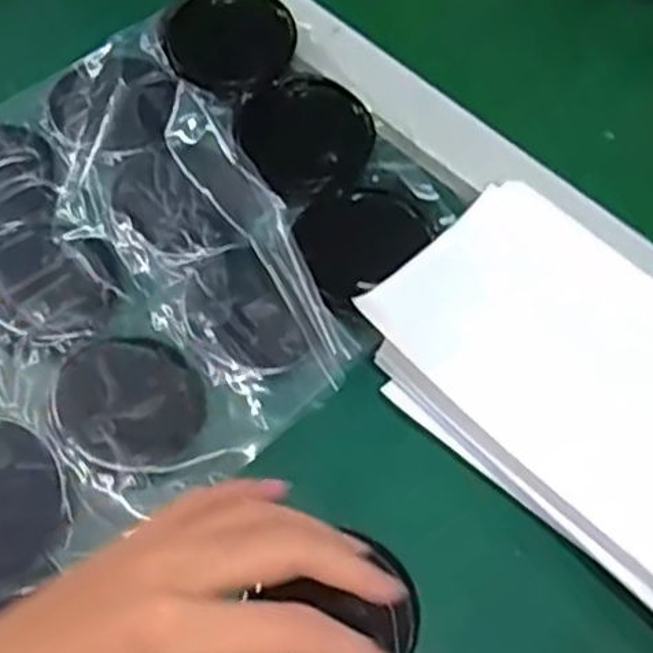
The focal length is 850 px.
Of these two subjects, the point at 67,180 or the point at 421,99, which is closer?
the point at 67,180

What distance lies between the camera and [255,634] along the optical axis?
0.902 feet

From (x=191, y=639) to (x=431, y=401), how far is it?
0.20 meters

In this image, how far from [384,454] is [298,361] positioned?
0.211 ft

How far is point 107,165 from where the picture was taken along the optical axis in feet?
1.61

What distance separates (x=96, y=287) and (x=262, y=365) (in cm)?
10.0

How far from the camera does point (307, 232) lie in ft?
1.52

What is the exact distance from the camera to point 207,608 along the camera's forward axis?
26.9cm

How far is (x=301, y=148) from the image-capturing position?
0.50m

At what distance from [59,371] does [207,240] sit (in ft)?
0.36

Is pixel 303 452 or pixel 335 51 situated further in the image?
pixel 335 51

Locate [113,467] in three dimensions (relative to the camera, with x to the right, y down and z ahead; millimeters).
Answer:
(-102, 67, 393)

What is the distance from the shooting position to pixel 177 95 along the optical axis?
509 mm

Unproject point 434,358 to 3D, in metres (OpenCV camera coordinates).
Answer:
(0.051, 0.017, 0.424)

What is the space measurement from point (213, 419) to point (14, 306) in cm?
12.0

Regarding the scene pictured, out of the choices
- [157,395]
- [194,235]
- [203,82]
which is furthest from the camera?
[203,82]

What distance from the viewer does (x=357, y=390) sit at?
42.5cm

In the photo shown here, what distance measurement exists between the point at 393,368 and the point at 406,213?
0.10 m

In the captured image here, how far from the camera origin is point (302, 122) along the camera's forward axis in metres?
0.51

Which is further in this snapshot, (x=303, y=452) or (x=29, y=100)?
(x=29, y=100)

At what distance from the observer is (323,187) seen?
48.0 centimetres

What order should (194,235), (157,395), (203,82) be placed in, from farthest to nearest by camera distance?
(203,82) → (194,235) → (157,395)

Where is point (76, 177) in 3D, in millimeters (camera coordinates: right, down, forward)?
(-144, -84, 485)
